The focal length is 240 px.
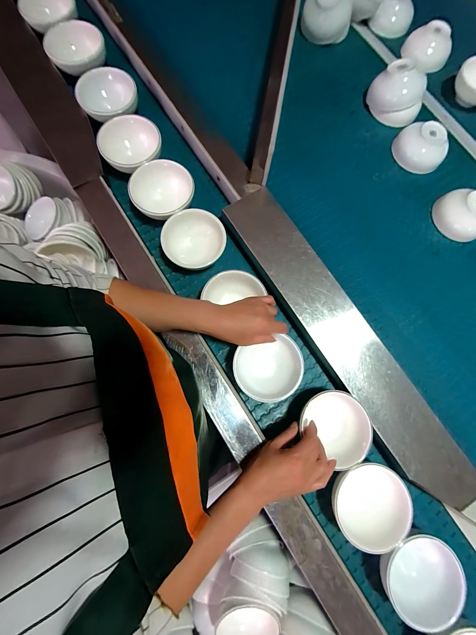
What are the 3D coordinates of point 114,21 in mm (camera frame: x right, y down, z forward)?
(-272, -654, 536)

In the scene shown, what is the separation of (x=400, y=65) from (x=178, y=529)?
2.911 feet

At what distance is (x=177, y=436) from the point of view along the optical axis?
243 mm

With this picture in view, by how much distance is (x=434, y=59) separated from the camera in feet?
2.08

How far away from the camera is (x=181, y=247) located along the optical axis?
0.46 m

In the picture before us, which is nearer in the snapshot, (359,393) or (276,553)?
(359,393)

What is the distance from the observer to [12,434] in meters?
0.14

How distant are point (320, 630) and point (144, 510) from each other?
1.743 ft

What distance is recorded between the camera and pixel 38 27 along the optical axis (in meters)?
0.53

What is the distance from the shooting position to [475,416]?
45.6 centimetres

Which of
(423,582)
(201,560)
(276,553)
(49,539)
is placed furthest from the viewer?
(276,553)

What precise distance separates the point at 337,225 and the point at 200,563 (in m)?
0.60

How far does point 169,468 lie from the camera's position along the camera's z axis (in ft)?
0.73

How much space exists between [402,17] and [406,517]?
3.714ft

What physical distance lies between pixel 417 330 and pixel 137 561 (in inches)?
21.27

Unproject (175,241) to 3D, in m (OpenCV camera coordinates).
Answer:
(-0.118, -0.142, 0.458)

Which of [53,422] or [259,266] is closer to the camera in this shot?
[53,422]

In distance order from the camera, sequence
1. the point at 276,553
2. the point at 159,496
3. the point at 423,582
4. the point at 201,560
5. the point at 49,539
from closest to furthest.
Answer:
the point at 49,539 < the point at 159,496 < the point at 201,560 < the point at 423,582 < the point at 276,553

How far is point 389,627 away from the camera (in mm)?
376

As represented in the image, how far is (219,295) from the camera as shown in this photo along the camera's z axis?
438 millimetres

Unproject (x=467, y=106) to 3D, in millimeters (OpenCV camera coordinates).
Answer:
(580, -533, 613)

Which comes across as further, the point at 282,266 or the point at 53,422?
the point at 282,266

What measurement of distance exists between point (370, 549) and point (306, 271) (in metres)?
0.43
